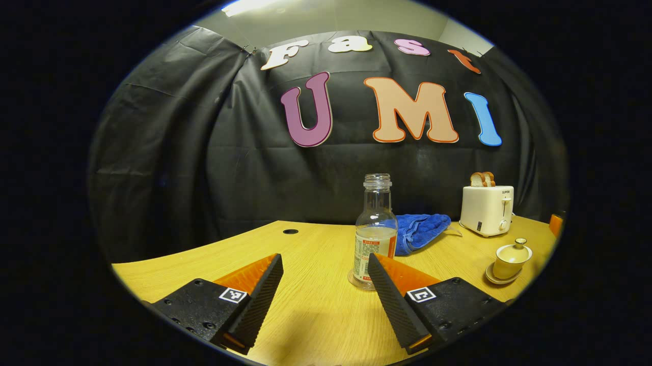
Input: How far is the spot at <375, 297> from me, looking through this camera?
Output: ~0.175m
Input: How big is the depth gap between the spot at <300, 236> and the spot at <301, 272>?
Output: ~0.208m
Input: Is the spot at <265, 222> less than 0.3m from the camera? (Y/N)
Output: N
